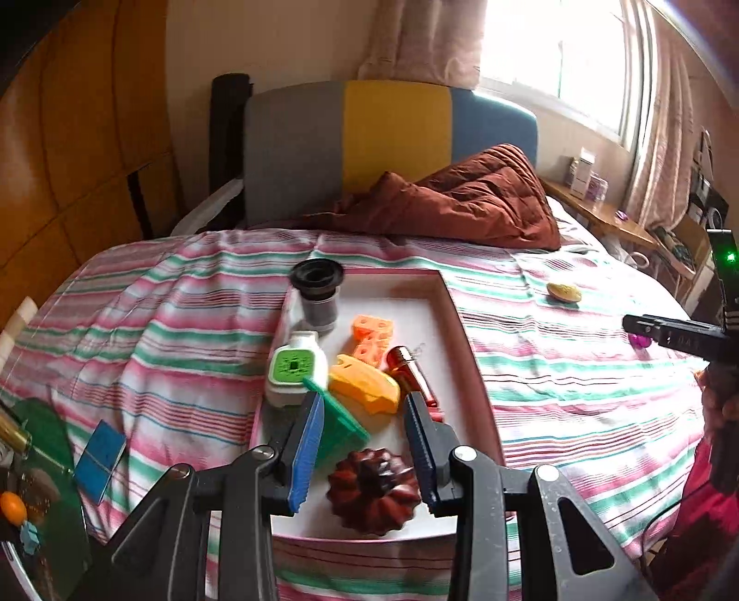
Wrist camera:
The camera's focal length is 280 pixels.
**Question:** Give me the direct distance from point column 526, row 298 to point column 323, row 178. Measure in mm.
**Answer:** 806 mm

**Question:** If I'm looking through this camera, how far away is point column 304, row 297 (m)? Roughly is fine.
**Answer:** 0.28 m

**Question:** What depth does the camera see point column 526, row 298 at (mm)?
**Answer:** 381 mm

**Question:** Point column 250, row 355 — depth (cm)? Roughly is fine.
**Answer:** 29 cm

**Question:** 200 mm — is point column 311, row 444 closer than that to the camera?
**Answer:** Yes

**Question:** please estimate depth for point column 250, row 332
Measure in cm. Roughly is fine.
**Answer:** 32 cm

